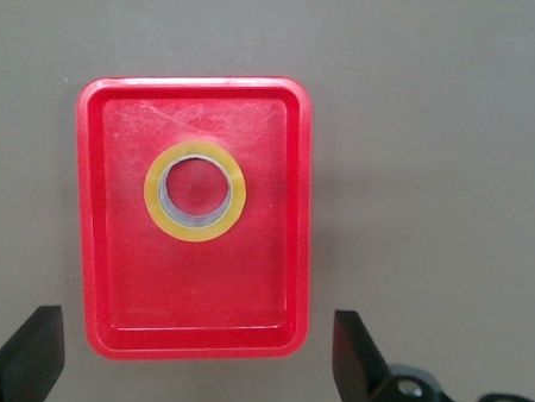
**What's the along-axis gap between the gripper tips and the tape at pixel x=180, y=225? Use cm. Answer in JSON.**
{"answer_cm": 34.3}

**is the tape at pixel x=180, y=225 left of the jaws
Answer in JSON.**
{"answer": true}

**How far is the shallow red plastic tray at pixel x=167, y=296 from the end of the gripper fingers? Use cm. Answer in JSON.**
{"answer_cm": 43.1}

